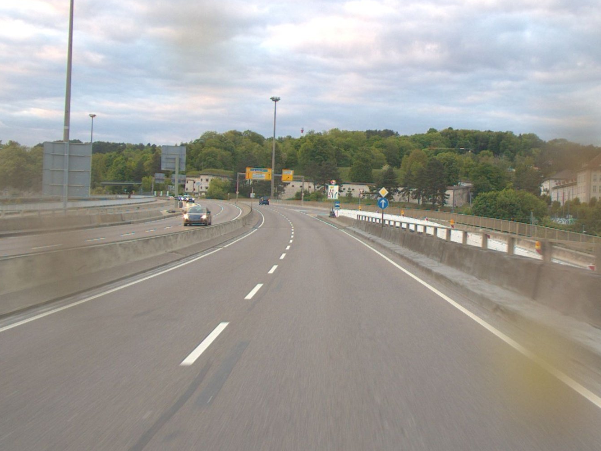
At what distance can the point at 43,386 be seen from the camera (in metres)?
6.72

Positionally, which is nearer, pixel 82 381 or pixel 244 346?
pixel 82 381

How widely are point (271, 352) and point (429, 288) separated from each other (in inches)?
304

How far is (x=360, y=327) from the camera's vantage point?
32.6ft

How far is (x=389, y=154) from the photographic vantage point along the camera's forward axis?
39.6m

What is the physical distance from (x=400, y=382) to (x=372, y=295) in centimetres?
749

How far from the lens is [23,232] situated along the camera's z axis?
36141 millimetres

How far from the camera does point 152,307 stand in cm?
1219

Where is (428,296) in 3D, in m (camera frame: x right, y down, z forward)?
(2.48, 1.30, 13.93)

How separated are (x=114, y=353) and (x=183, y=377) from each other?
60.3 inches

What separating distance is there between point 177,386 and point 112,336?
2.99 metres

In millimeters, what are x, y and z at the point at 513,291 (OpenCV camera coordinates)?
(3820, 1136, 12876)

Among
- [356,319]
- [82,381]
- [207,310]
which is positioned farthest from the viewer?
[207,310]

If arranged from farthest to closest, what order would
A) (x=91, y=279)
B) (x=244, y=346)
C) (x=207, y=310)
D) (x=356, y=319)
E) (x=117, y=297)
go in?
(x=91, y=279)
(x=117, y=297)
(x=207, y=310)
(x=356, y=319)
(x=244, y=346)

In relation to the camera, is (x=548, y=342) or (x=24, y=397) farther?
(x=548, y=342)

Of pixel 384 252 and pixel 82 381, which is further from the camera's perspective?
pixel 384 252

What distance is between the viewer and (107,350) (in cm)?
841

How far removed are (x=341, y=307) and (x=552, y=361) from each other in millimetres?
5001

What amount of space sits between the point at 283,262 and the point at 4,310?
41.7 feet

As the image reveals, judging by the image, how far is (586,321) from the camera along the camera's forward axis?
921 cm

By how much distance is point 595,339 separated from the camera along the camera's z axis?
7814 mm

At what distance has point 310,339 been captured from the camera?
9102mm

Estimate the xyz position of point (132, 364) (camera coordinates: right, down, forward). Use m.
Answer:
(-1.70, 1.35, 7.59)
